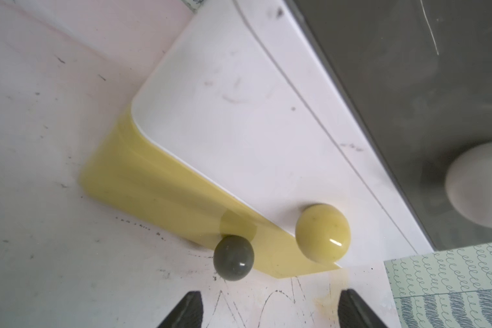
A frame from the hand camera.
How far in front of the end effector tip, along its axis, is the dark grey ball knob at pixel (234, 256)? 4.3 centimeters
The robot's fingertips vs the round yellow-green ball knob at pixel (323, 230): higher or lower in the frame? lower
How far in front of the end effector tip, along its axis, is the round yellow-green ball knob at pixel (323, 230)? 2.1 centimeters
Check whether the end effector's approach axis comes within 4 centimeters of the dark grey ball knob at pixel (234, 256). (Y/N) Y
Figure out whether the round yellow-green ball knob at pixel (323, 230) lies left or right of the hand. right
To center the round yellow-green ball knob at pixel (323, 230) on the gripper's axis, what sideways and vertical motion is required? right 2.5 centimeters and up 2.0 centimeters
